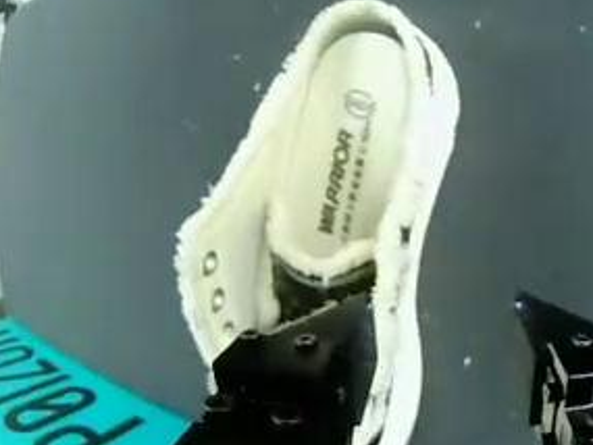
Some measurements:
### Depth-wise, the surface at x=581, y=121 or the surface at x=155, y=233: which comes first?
surface at x=581, y=121

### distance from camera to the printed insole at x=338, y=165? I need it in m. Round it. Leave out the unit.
0.19

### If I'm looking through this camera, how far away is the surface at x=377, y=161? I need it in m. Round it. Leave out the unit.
0.18

